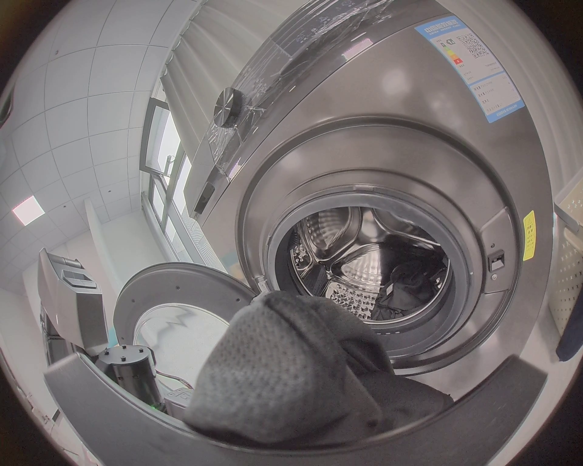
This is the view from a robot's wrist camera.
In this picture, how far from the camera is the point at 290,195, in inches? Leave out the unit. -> 8.2
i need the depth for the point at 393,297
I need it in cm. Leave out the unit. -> 31.6
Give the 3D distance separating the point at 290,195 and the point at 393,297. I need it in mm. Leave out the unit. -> 331
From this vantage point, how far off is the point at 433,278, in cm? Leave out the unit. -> 28.1
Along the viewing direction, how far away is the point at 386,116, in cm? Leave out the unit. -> 10.8
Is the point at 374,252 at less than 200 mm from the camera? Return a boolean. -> False
